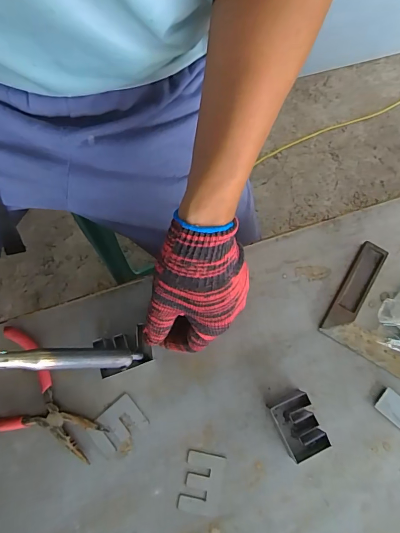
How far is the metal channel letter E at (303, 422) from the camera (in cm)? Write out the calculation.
Opposite edges: (284, 396), (313, 455)
True size ≈ 6.4 cm
Size in pixels = √((313 - 284)² + (455 - 396)²) = 66 px
Focal length ≈ 370 px
Distance from the camera = focal length · true size / size in pixels = 370 · 6.4 / 66 = 35.9 cm
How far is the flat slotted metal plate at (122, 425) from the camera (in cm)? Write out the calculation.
Opposite edges: (96, 447), (139, 408)
True size ≈ 5.8 cm
Size in pixels = √((139 - 96)² + (447 - 408)²) = 58 px
Distance from the camera = focal length · true size / size in pixels = 370 · 5.8 / 58 = 37.0 cm
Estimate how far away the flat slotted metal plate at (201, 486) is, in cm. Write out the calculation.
Opposite edges: (208, 452), (195, 514)
True size ≈ 6.2 cm
Size in pixels = √((208 - 195)² + (514 - 452)²) = 63 px
Distance from the camera = focal length · true size / size in pixels = 370 · 6.2 / 63 = 36.4 cm
